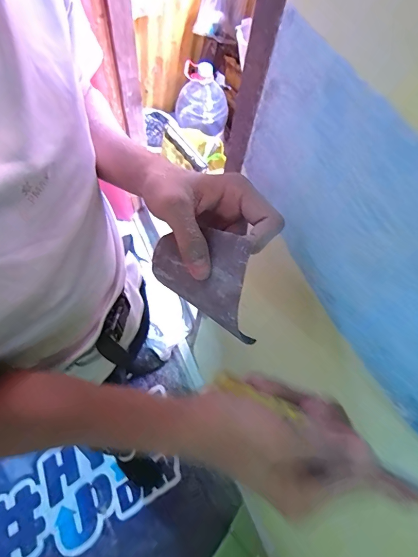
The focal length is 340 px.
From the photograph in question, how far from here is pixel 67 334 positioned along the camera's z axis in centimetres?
39.4

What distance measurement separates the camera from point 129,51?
1.007 meters

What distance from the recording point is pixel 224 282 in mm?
256

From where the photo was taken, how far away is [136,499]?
4.281ft

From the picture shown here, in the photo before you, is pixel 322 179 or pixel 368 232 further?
pixel 322 179

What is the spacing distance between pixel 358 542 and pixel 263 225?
4.421 feet

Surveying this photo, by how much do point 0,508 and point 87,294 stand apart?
1.378 m

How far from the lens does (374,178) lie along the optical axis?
20.0cm

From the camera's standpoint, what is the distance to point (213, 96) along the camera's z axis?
62.72 inches

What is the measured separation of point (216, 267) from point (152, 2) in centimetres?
169.2

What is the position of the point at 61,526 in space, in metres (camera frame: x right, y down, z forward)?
(-0.544, 0.914, 1.268)

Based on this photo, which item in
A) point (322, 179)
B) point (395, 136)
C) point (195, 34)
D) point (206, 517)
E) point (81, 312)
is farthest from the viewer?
point (195, 34)

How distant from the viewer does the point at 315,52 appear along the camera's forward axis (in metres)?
0.206

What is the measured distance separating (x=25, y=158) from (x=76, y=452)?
1.410 metres

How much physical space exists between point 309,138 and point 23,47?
19.5 cm

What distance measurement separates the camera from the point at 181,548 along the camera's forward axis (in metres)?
1.260

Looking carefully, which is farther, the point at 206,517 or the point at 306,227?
the point at 206,517

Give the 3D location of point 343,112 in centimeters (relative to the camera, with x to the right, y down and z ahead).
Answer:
(7.9, -9.8, 20.3)

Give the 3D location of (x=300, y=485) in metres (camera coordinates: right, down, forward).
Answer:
(0.055, 0.123, 0.204)

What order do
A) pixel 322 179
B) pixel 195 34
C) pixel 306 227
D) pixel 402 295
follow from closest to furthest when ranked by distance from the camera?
pixel 402 295 < pixel 322 179 < pixel 306 227 < pixel 195 34

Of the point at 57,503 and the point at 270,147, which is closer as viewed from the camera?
the point at 270,147

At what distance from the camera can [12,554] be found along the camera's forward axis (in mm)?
1228

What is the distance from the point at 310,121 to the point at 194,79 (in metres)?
1.498
